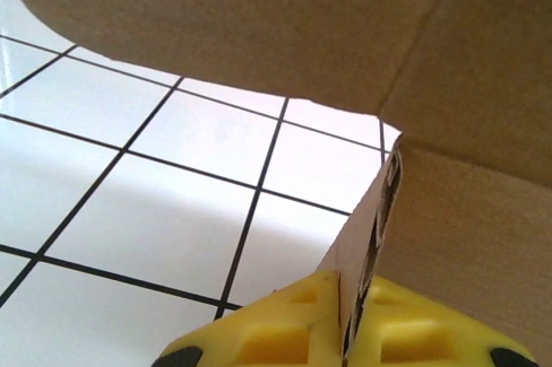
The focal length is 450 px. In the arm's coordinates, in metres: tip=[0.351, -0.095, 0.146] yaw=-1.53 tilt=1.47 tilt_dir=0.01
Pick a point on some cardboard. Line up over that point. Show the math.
Cardboard: at (501, 10)
Where the gripper would land: (339, 300)
Error right in the image ≈ 0.001 m
Error up in the image ≈ 0.001 m
Image right, in the arm's axes = (cos(yaw), sin(yaw)) = (cos(-1.53), sin(-1.53)) = (0.041, -0.999)
Image up, in the arm's axes = (-sin(yaw), cos(yaw)) = (0.999, 0.041)
Move = error right * image right + error up * image up = 0.001 * (0.041, -0.999) + 0.001 * (0.999, 0.041) = (0.001, -0.001) m
New position = tip + move = (0.351, -0.095) + (0.001, -0.001) = (0.352, -0.096) m
Distance to move = sqrt(0.001^2 + (-0.001)^2) = 0.001 m
Lined up to begin with (within 0.02 m)? 0.001 < 0.02, so yes
